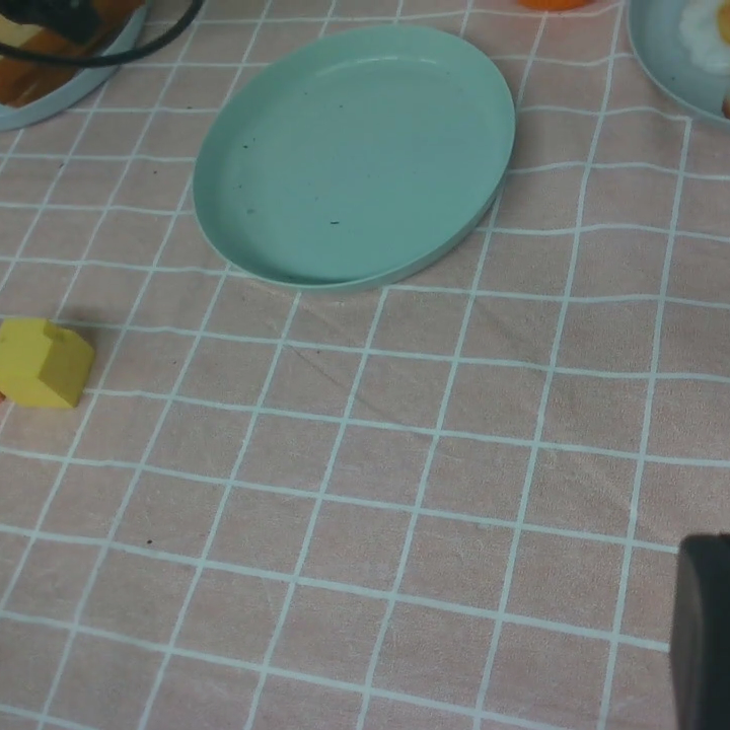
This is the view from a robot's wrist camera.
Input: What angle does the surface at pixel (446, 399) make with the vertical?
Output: 90°
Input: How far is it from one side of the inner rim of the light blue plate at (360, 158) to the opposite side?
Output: 178 millimeters
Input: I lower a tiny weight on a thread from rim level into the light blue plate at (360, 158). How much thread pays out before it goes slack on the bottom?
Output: 15 millimeters
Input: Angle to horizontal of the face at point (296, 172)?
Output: 0°
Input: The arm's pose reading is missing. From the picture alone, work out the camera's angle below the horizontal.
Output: 55°
